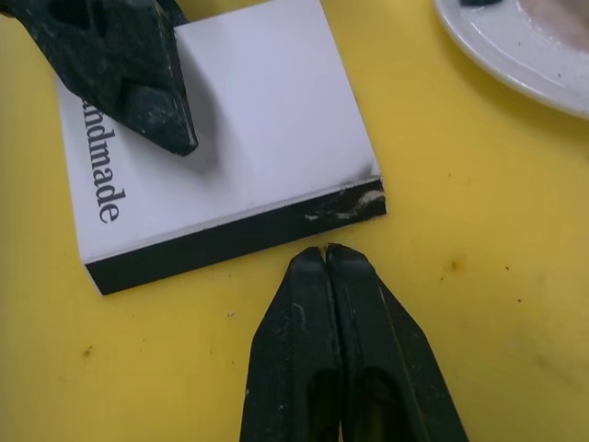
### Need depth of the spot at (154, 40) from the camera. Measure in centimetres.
Estimated at 8.1 centimetres.

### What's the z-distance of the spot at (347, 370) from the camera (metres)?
I'd say 0.061 metres.

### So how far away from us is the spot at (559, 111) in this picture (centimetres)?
I'd estimate 10.7 centimetres.

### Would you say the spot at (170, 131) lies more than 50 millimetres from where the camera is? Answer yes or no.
yes

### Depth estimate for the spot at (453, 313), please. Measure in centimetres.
9.1 centimetres or so.

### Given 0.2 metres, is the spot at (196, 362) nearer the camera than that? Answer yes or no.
yes

